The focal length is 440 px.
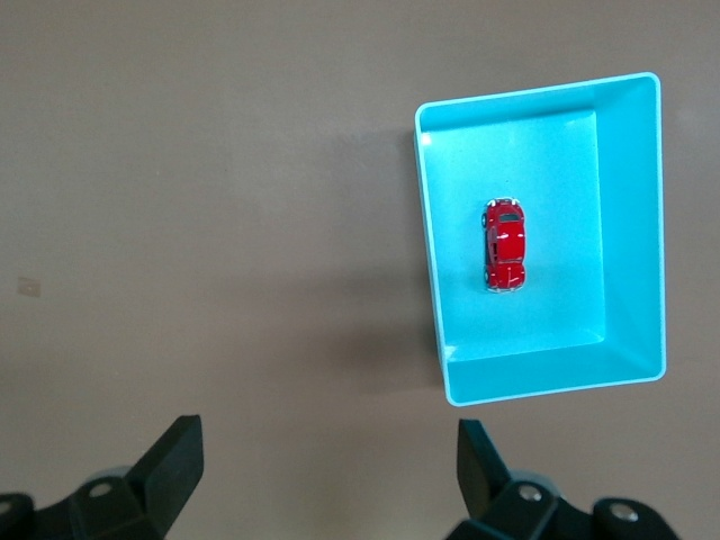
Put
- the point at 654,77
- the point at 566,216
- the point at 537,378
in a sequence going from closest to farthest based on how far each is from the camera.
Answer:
the point at 654,77
the point at 537,378
the point at 566,216

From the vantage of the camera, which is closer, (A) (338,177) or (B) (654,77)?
(B) (654,77)

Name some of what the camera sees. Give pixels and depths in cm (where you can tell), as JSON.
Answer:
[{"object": "toy", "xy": [505, 243], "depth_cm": 50.2}, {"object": "box", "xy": [435, 241]}]

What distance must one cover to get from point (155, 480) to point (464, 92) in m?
0.510

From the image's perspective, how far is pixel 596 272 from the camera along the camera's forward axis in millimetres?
548

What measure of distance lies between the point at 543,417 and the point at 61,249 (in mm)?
664

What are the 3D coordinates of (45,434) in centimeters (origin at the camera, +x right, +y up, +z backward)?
(-43.1, -22.1, -58.5)

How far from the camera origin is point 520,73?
50.9 centimetres

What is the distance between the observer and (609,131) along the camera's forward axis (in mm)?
496

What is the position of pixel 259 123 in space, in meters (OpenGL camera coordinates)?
(-0.123, 0.177, -0.518)

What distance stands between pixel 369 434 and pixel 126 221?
417 millimetres

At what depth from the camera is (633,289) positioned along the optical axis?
19.40 inches

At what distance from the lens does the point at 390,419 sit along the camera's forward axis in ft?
1.911

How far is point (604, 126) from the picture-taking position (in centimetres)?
50.4

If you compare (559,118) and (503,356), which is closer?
(559,118)

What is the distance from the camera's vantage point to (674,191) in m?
0.533

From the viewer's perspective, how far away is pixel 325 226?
539 mm

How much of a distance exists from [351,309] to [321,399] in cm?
13.0
